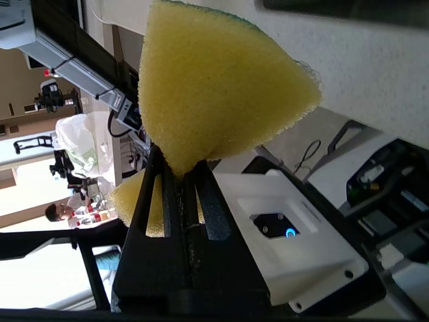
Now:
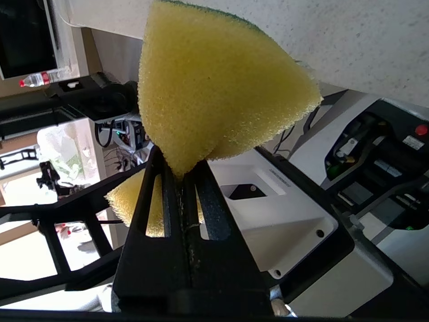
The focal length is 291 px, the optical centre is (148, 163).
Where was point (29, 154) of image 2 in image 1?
[45, 141]
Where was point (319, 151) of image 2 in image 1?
[342, 174]
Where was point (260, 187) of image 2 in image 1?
[290, 218]
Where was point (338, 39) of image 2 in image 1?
[400, 88]
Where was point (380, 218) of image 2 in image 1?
[399, 248]
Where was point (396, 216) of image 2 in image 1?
[415, 247]
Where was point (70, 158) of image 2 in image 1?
[87, 151]
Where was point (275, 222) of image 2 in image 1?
[310, 265]
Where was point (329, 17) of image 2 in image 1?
[393, 64]
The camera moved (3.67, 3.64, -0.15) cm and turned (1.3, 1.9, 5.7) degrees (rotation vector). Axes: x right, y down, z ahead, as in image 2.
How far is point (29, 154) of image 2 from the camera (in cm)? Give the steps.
Match in image 1: (45, 141)
Lens distortion: small
Without the rotation = (45, 141) rotated by (-1.3, -1.9, -5.7) degrees = (33, 158)
Disparity in x = 33 - 29 = 4 px, too small to triangulate
Estimated depth ~ 256.8 cm
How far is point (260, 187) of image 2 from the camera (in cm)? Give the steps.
Match in image 1: (290, 218)
Lens distortion: small
Without the rotation = (290, 218) rotated by (-1.3, -1.9, -5.7) degrees = (284, 210)
Disparity in x = 284 - 260 = 24 px
Pixels from centre = 284 - 148 = 136 px
Depth = (focal length * move right - pixels from centre * move ahead) / disparity = (291 * 3.67 - 136 * (-0.15)) / 24 = (1067.97 - (-20.4)) / 24 = 1088.37 / 24 = 45.3 cm
